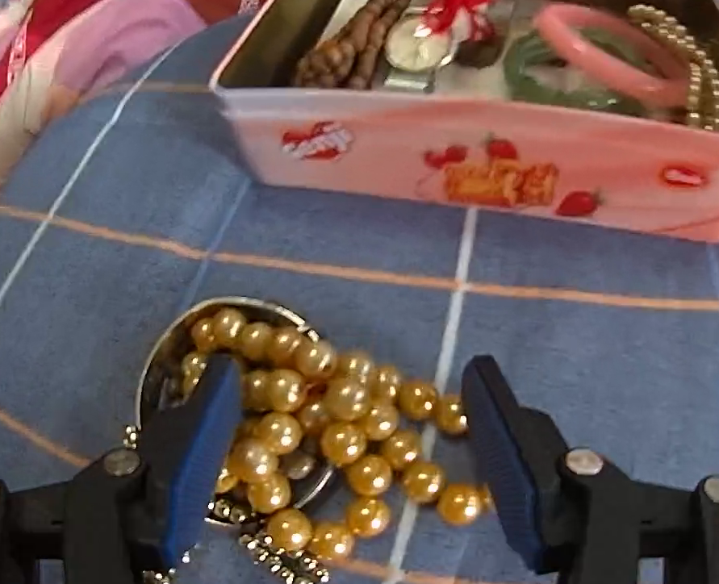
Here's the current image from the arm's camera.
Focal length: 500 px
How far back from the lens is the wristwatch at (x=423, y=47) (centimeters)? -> Roughly 19.2 cm
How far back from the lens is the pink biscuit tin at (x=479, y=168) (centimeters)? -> Roughly 15.2 cm
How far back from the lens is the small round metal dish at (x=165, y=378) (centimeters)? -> Roughly 14.1 cm
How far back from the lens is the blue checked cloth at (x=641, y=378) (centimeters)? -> Roughly 12.6 cm
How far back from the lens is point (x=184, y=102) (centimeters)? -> Roughly 22.1 cm
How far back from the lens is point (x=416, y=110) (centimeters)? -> Roughly 13.9 cm
